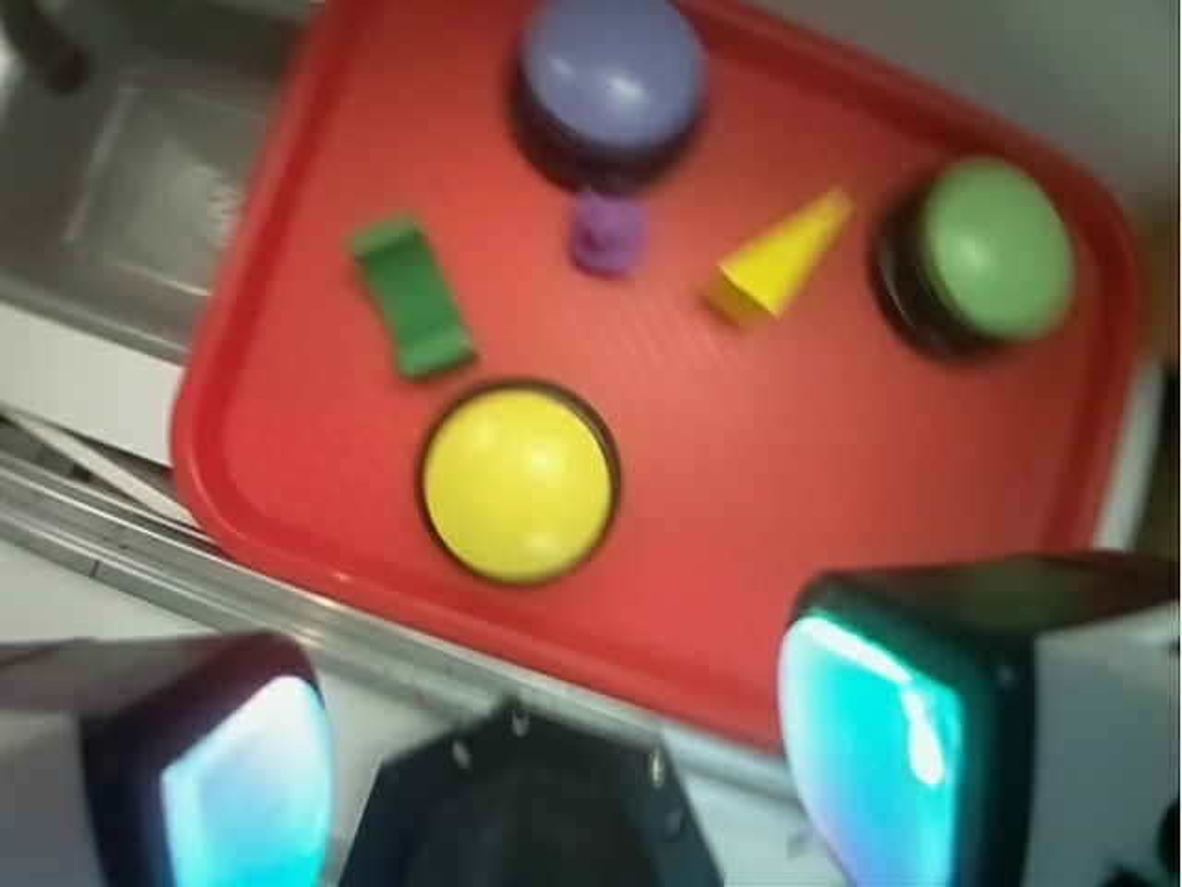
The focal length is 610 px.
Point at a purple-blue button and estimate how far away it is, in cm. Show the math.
Location: (614, 69)
Endpoints: (525, 80), (704, 80)
Size in the image = 704 - 525 = 179 px
True size ≈ 7.0 cm
Depth = focal length * true size / size in the image = 610 * 7.0 / 179 = 23.9 cm
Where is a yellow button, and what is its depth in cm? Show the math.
Location: (519, 462)
Endpoints: (518, 383), (518, 583)
Size in the image = 583 - 383 = 200 px
True size ≈ 7.7 cm
Depth = focal length * true size / size in the image = 610 * 7.7 / 200 = 23.5 cm
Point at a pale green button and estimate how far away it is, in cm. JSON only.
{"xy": [994, 244], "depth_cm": 23.8}
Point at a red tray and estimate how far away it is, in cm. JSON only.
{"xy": [795, 448], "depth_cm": 26.7}
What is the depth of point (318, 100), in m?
0.251
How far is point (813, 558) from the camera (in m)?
0.267
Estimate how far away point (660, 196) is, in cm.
26.5
